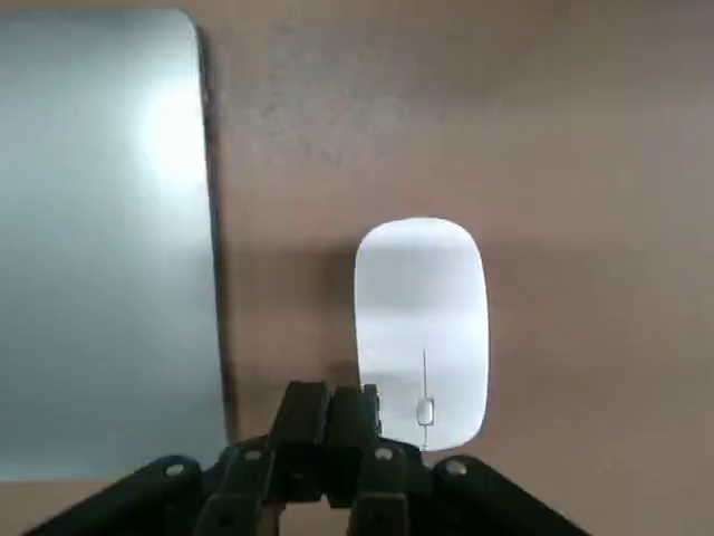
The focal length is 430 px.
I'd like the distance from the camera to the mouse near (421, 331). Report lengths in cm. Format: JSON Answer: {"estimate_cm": 19.4}
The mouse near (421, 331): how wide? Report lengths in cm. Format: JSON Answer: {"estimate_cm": 6.0}
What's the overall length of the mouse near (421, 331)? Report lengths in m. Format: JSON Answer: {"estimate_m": 0.110}
